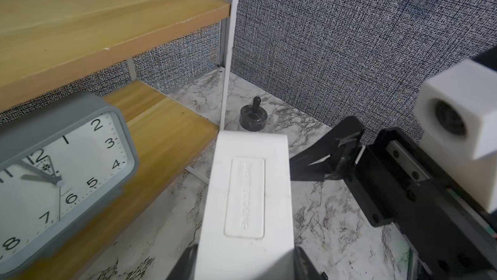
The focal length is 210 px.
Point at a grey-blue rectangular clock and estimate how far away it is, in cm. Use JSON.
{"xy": [21, 185], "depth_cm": 17.0}
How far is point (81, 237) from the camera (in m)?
0.212
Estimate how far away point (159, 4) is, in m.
0.190
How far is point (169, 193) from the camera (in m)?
0.423
